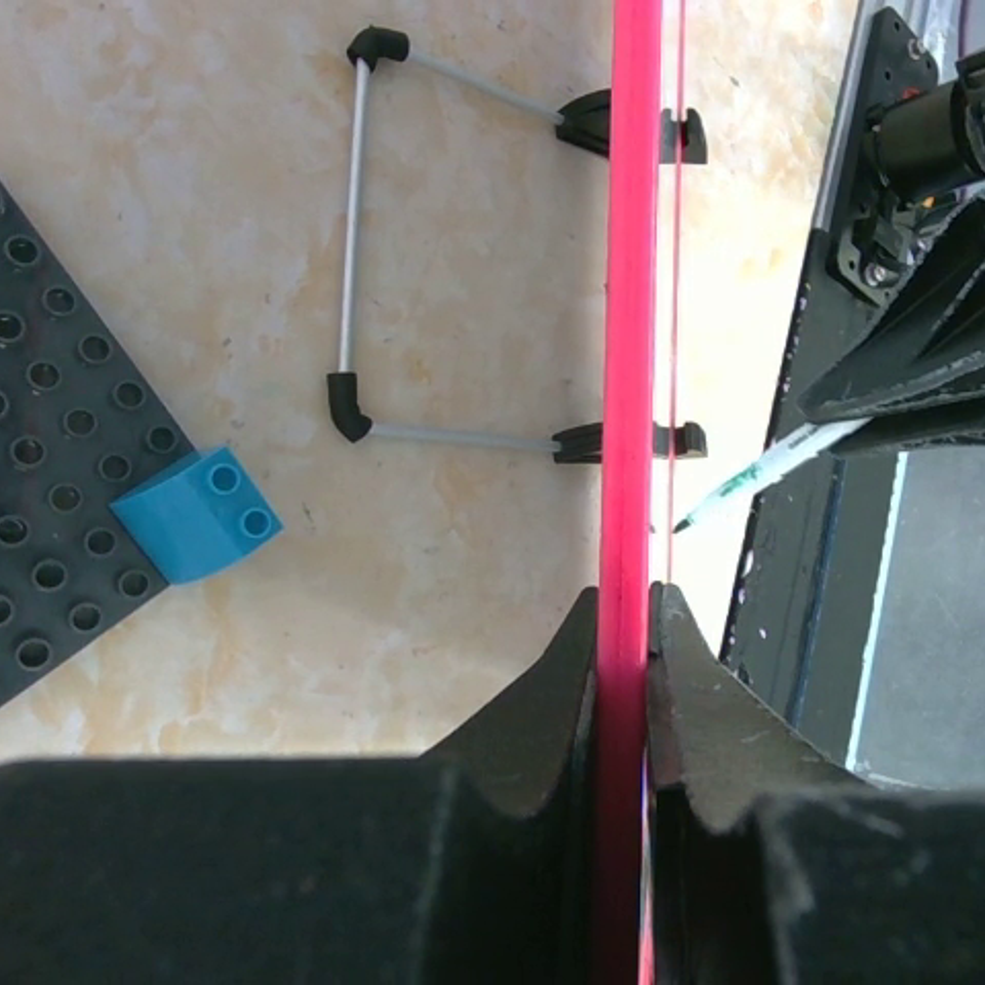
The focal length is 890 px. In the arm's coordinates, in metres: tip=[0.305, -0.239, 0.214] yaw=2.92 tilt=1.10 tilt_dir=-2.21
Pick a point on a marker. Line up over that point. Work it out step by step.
Marker: pixel (813, 440)
Spot straight below the gripper: (260, 587)
Error right in the image ≈ 0.119 m
Error up in the image ≈ 0.046 m
Image right, in the arm's axes = (cos(yaw), sin(yaw)) = (cos(2.92), sin(2.92)) = (-0.976, 0.220)
Image up, in the arm's axes = (-sin(yaw), cos(yaw)) = (-0.220, -0.976)
Move = error right × image right + error up × image up = 0.119 × (-0.976, 0.220) + 0.046 × (-0.220, -0.976) = (-0.126, -0.019) m
Target = tip + move = (0.305, -0.239) + (-0.126, -0.019) = (0.179, -0.258) m
Distance to move = √((-0.126)² + (-0.019)²) = 0.127 m
Lined up before moving (within 0.02 m)? 0.127 ≥ 0.02, so no
